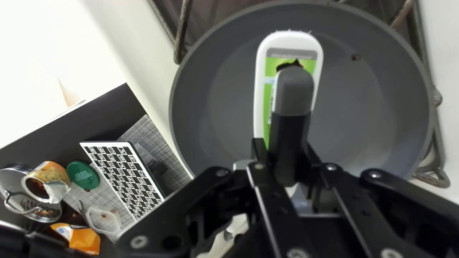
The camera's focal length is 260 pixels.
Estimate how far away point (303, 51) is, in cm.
14.6
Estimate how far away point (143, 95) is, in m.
0.31
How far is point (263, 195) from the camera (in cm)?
9.8
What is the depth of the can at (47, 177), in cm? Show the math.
Actual span ≈ 10.8 cm
Edge pixels: (34, 198), (57, 163)
Span in the image = sqrt((57 - 34)^2 + (198 - 163)^2) = 42 px
Distance = focal length * actual span / span in the image = 260 * 10.8 / 42 = 66.9 cm
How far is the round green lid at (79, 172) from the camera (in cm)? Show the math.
Actual span ≈ 9.0 cm
Edge pixels: (68, 164), (97, 186)
Span in the image = sqrt((97 - 68)^2 + (186 - 164)^2) = 36 px
Distance = focal length * actual span / span in the image = 260 * 9.0 / 36 = 65.0 cm
